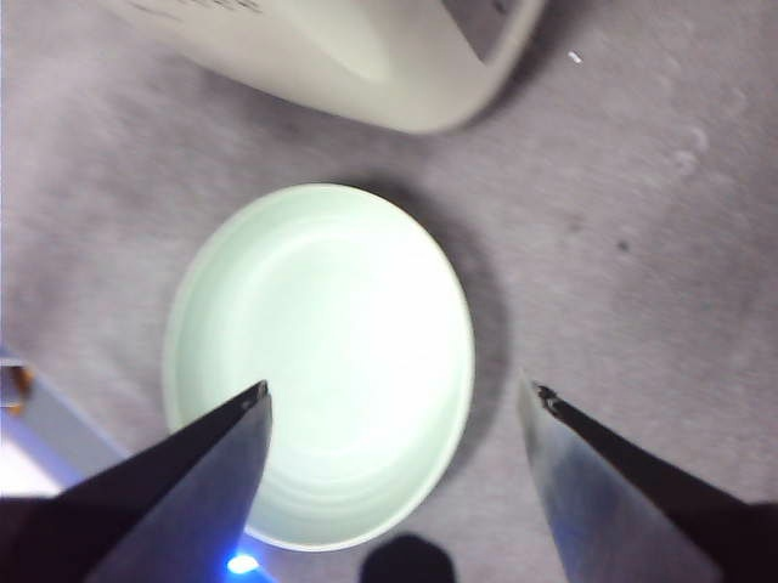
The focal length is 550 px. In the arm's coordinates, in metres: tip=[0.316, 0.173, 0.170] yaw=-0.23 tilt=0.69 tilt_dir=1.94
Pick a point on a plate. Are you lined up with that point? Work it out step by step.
Plate: pixel (317, 352)
Spot straight below the gripper: (527, 395)
Error right in the picture ≈ -0.119 m
Error up in the picture ≈ 0.022 m
Picture right, in the arm's axes = (cos(yaw), sin(yaw)) = (cos(-0.23), sin(-0.23)) = (0.974, -0.228)
Picture up, in the arm's axes = (-sin(yaw), cos(yaw)) = (0.228, 0.974)
Move = error right * picture right + error up * picture up = -0.119 * (0.974, -0.228) + 0.022 * (0.228, 0.974) = (-0.111, 0.049) m
Goal = tip + move = (0.316, 0.173) + (-0.111, 0.049) = (0.205, 0.222) m
Distance to move = sqrt((-0.111)^2 + 0.049^2) = 0.121 m
Lined up (within 0.02 m)? 0.121 >= 0.02, so no
